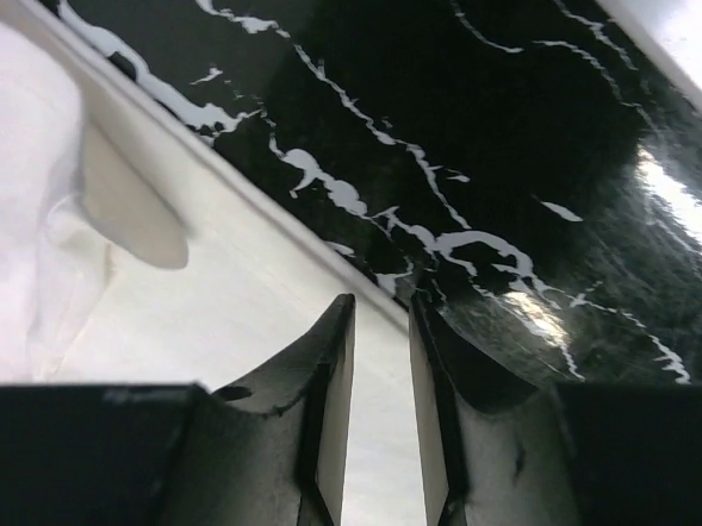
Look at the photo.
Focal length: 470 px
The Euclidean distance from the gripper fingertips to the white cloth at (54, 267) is 12 cm.
